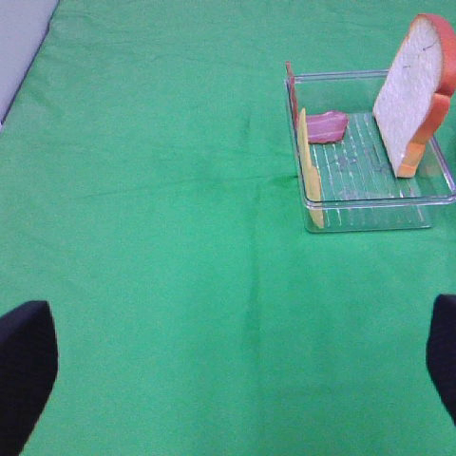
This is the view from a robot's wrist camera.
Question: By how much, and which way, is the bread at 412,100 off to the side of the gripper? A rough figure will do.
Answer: right: 17 centimetres

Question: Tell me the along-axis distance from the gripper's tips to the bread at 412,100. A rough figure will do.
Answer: 35 centimetres

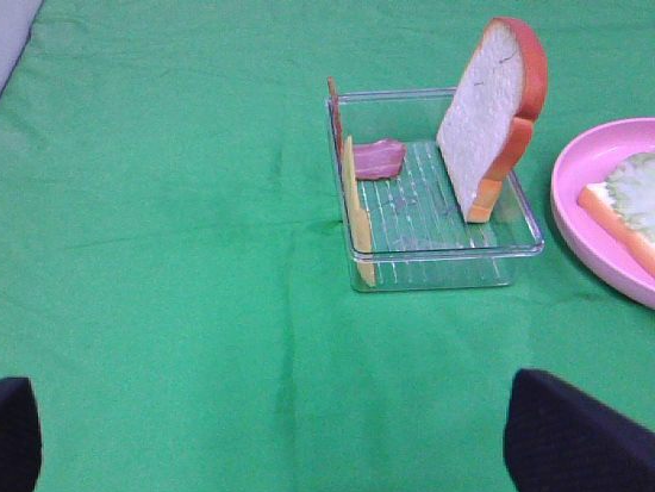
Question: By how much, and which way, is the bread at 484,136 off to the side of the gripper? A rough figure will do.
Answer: right: 17 centimetres

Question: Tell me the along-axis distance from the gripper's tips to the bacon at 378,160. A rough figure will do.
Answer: 42 centimetres

